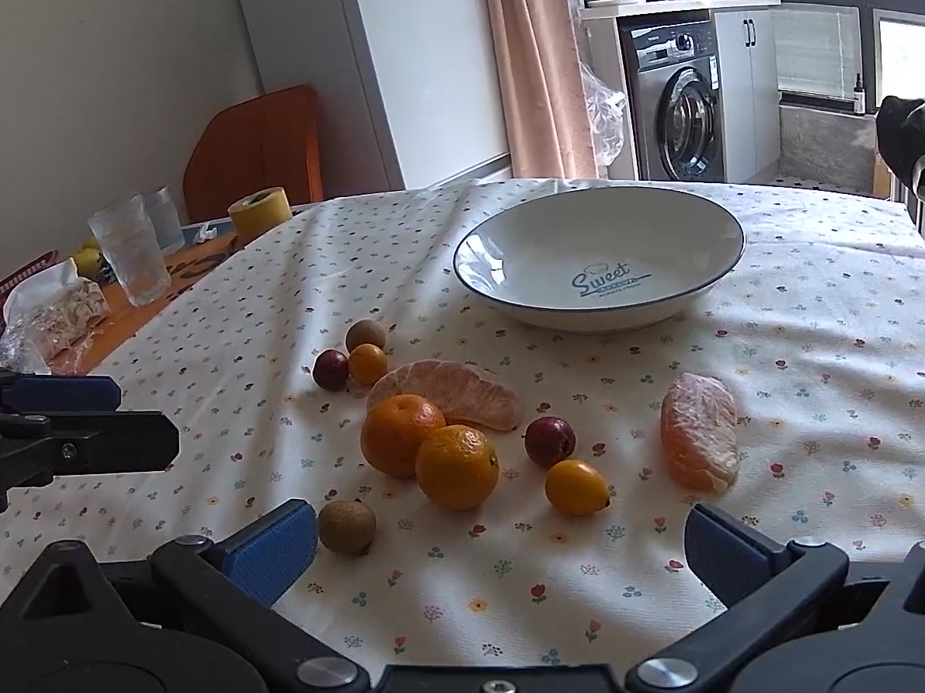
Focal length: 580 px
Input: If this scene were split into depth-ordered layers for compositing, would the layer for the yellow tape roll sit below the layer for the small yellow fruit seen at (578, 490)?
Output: yes
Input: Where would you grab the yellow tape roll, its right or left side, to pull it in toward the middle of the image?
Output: right
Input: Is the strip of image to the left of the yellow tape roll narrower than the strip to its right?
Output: yes
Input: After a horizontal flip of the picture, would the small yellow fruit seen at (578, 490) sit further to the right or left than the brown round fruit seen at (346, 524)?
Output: left
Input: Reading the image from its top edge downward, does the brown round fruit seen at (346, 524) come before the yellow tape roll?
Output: no
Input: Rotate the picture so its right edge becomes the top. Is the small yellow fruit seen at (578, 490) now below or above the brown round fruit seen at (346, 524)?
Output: above
